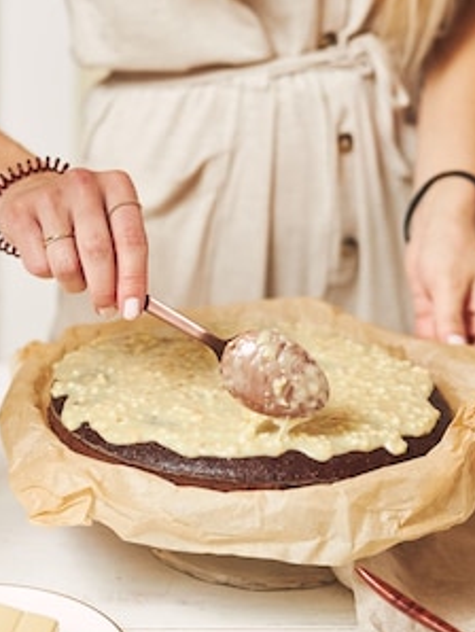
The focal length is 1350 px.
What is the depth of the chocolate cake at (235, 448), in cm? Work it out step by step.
Edge pixels: (48, 405), (451, 410)
Actual size ≈ 32.8 cm
Apparent size = √((451 - 48)² + (410 - 405)²) = 403 px
Depth = focal length × actual size / apparent size = 1350 × 32.8 / 403 = 109.9 cm
